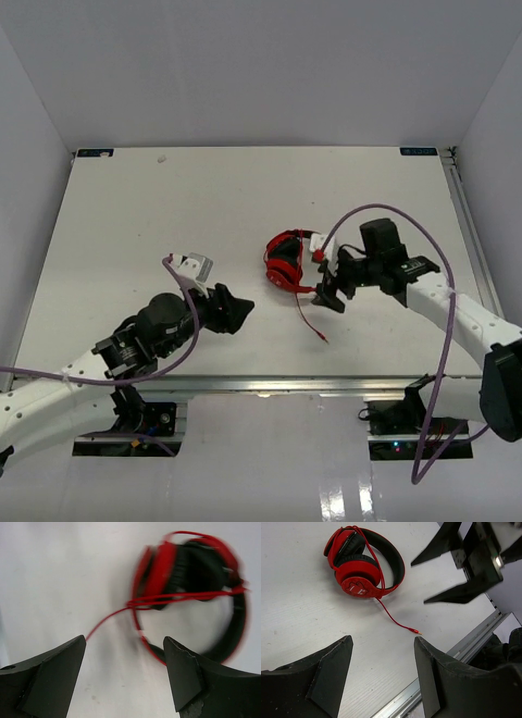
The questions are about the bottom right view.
Prompt: How far forward of the tool tip is the headphones @ x=363, y=575, along the tool axis? Measure in metres.
Response: 0.165 m

Prompt: Can you see if the headphones @ x=363, y=575 is left of the fingertips?
Response: Yep

